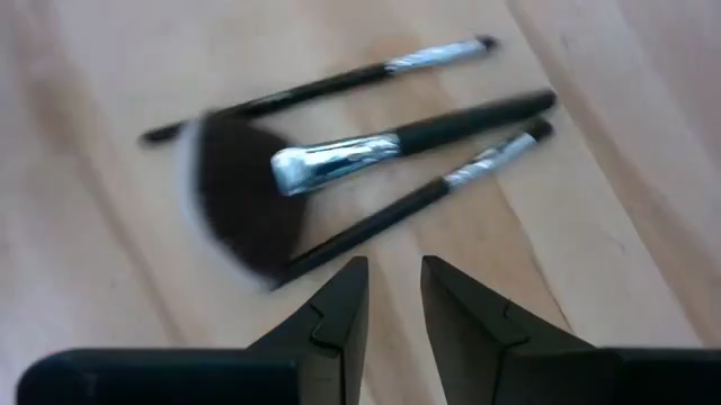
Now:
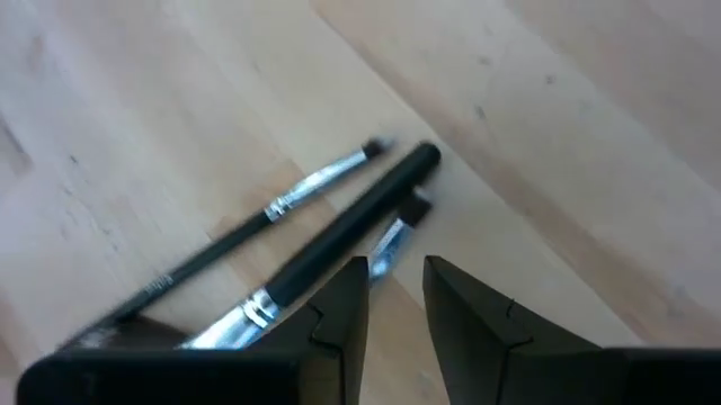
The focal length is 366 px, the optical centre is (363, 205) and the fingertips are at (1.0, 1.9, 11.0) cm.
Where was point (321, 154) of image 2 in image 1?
[441, 36]
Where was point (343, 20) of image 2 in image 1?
out of view
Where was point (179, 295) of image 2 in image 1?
[289, 115]
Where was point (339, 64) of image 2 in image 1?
out of view
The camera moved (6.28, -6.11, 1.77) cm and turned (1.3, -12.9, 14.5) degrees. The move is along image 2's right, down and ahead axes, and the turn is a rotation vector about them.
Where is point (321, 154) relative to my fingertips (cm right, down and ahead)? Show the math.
In image 1: (441, 36)
Lens distortion: small
With the camera's turn undone = (441, 36) rotated by (-1.3, 12.9, -14.5) degrees = (483, 10)
Disparity in x = 483 − 321 = 162 px
Pixels from centre = 483 − 363 = 120 px
Depth = (focal length × move right − pixels from centre × move ahead) ÷ disparity = (366 × 6.28 − 120 × 1.77) ÷ 162 = (2298.48 − 212.4) ÷ 162 = 2086.08 ÷ 162 = 12.9 cm
Right of the camera = (x − centre x) × depth ÷ focal length = (321 − 363) × 12.9 ÷ 366 = -1.5 cm
Down from the camera = (y − centre y) × depth ÷ focal length = (154 − 205) × 12.9 ÷ 366 = -1.8 cm
From the fingertips = (right, down, depth) − fingertips = (-1.5, -1.8, 12.9) − (1.0, 1.9, 11.0) = (-2.5, -3.7, 1.9) cm
Between the fingers? no
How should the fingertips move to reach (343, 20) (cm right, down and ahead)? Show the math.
In image 1: out of view, so can't triangulate
Depth ≈ 13.3 cm
Right of the camera = (x − centre x) × depth ÷ focal length = (343 − 363) × 13.3 ÷ 366 = -0.7 cm
Down from the camera = (y − centre y) × depth ÷ focal length = (20 − 205) × 13.3 ÷ 366 = -6.7 cm
From the fingertips = (right, down, depth) − fingertips = (-0.7, -6.7, 13.3) − (1.0, 1.9, 11.0) = (-1.7, -8.6, 2.3) cm
Between the fingers? no
